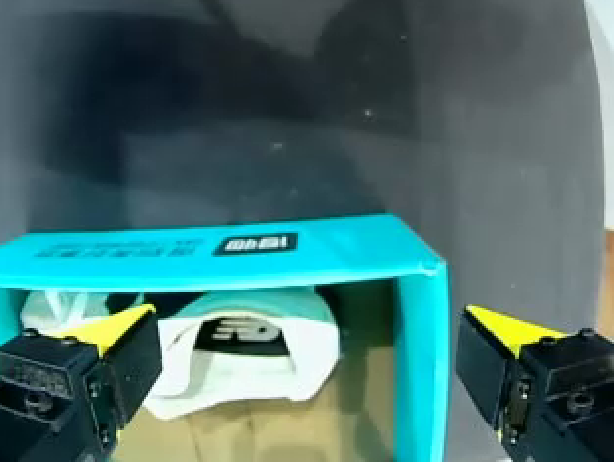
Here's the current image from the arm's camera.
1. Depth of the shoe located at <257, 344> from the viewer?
33.4 cm
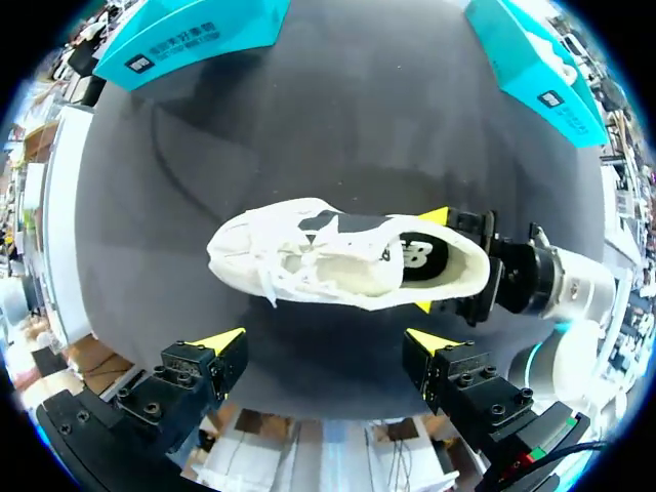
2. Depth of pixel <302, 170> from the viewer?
25.5 cm
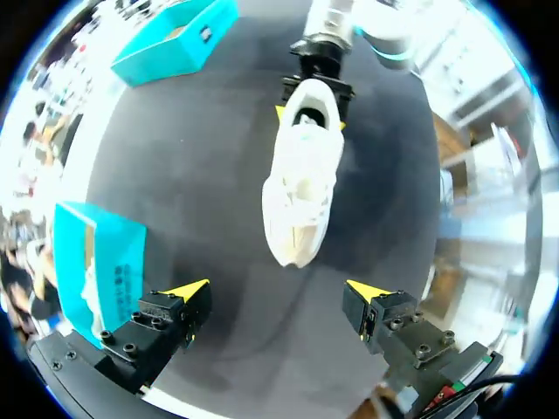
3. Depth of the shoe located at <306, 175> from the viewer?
23.0 cm
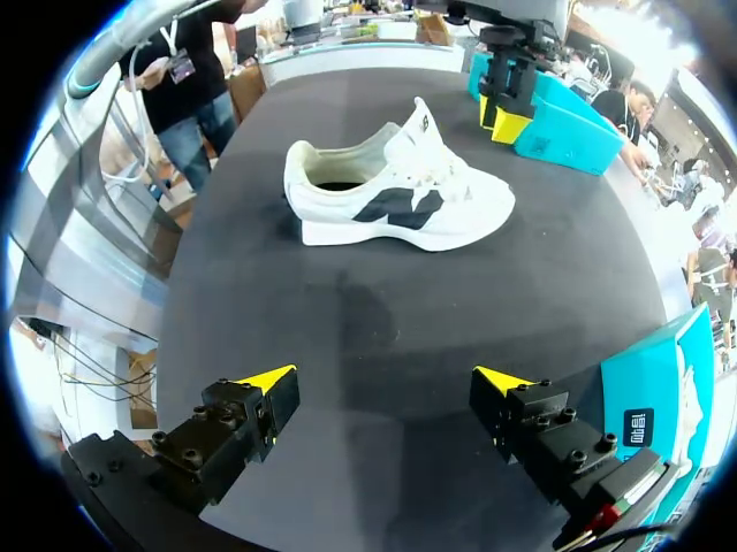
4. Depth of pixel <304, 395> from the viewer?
22.7 cm
